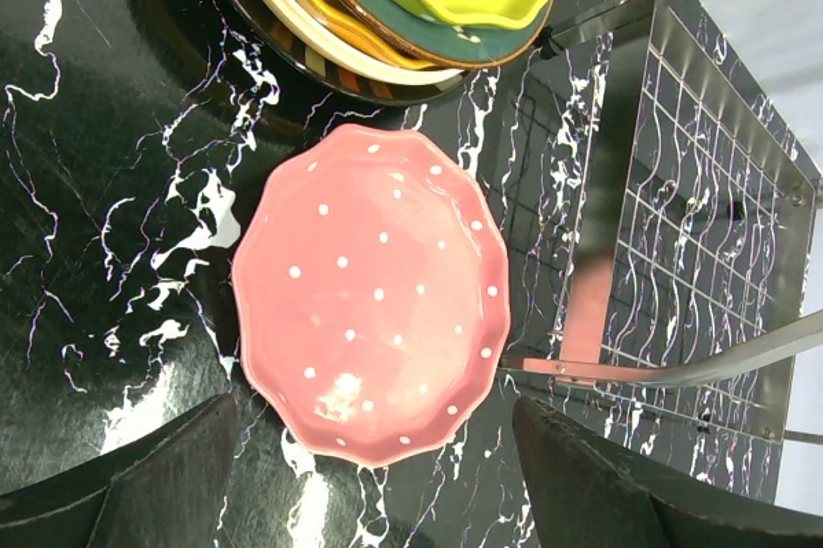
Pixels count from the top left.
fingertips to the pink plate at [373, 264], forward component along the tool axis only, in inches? 6 in
